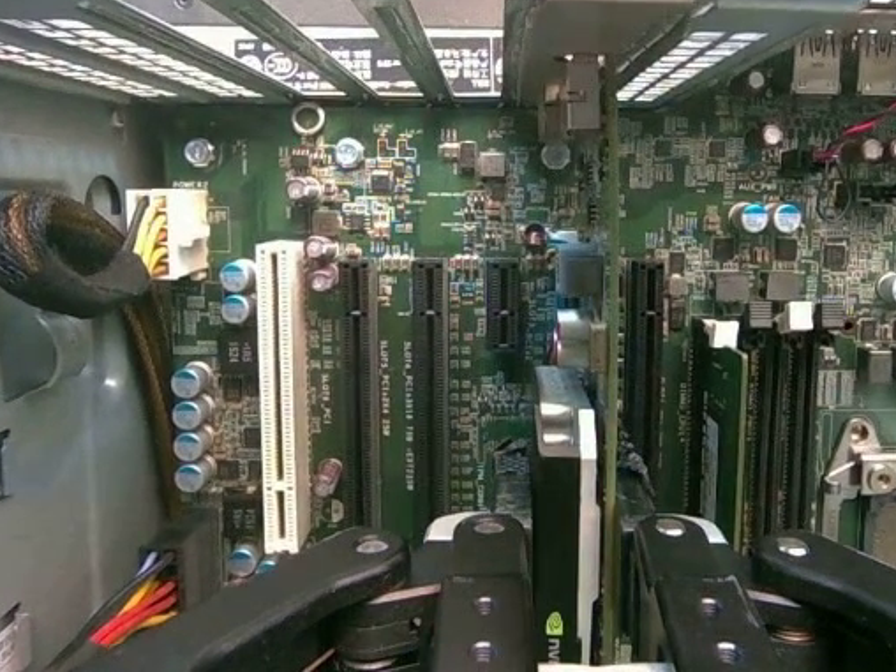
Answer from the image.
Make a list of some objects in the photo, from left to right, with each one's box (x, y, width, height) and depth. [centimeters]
1. silver capacitor: [169, 360, 46, 39], 19.3 cm
2. silver capacitor: [171, 395, 44, 35], 19.3 cm
3. silver capacitor: [173, 425, 42, 37], 19.4 cm
4. silver capacitor: [175, 455, 42, 39], 19.4 cm
5. silver capacitor: [219, 259, 37, 36], 19.0 cm
6. white PCI slot: [256, 240, 56, 314], 18.7 cm
7. silver capacitor: [312, 459, 32, 40], 19.9 cm
8. black PCIe slot: [337, 259, 44, 268], 20.0 cm
9. black PCIe slot: [411, 259, 39, 267], 19.6 cm
10. black PCIe slot: [485, 259, 37, 92], 19.8 cm
11. black PCIe slot: [623, 259, 42, 210], 19.5 cm

